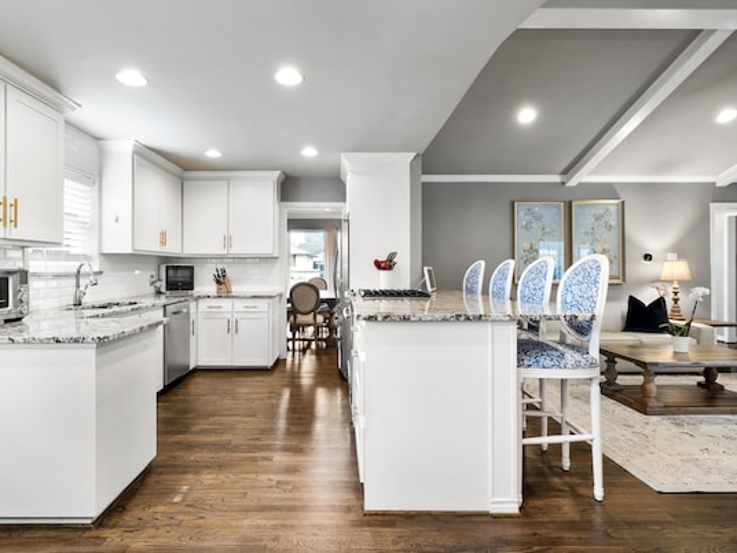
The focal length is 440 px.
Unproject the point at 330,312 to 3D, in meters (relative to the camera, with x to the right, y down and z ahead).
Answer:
(-0.58, 0.55, 6.67)

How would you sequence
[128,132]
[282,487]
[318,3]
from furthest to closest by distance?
[128,132]
[282,487]
[318,3]

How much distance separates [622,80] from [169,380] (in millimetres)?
4928

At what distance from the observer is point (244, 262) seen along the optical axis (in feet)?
17.7

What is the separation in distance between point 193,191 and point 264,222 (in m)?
0.89

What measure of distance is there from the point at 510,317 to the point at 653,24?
7.65ft

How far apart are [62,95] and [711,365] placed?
5.01 metres

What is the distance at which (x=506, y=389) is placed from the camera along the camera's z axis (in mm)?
2070

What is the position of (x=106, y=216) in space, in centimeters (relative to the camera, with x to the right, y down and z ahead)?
(-233, -53, 383)

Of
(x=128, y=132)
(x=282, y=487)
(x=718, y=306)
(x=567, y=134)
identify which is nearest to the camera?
(x=282, y=487)

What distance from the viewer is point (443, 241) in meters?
5.80

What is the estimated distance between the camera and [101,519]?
1924 millimetres

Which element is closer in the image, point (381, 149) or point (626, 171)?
point (381, 149)

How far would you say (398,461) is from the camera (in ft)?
6.75

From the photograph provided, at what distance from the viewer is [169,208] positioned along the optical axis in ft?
15.3

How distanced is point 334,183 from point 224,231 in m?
1.46

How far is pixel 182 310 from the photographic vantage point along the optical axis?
4421 millimetres

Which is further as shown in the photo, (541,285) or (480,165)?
(480,165)

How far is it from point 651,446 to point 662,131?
367 centimetres

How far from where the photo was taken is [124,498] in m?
2.12

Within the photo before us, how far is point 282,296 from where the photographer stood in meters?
5.36

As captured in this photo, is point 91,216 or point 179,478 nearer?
point 179,478

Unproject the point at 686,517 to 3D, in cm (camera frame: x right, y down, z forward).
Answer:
(144, 109, 209)
